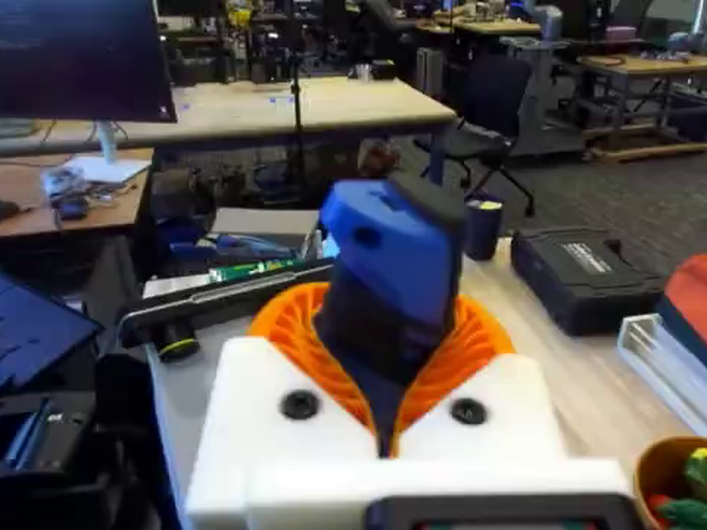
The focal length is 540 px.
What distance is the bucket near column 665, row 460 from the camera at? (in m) 0.453 metres
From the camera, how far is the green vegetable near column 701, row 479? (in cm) 42.7 centimetres
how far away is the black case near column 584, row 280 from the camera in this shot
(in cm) 75.5 centimetres
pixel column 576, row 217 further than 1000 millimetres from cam yes
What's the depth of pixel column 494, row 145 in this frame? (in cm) 292.8 centimetres
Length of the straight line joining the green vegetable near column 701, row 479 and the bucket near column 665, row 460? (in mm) 31 millimetres
